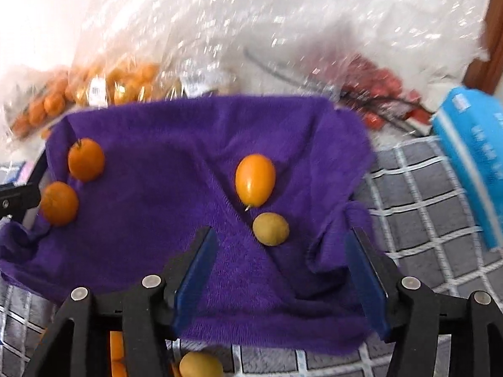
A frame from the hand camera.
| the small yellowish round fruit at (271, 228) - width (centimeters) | 2.6 |
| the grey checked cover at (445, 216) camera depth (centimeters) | 18.9 |
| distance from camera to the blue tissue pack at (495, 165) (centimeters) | 16.4 |
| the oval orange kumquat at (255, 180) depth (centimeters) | 19.2 |
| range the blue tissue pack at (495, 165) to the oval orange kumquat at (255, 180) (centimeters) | 20.2 |
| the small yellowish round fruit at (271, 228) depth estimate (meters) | 0.174 |
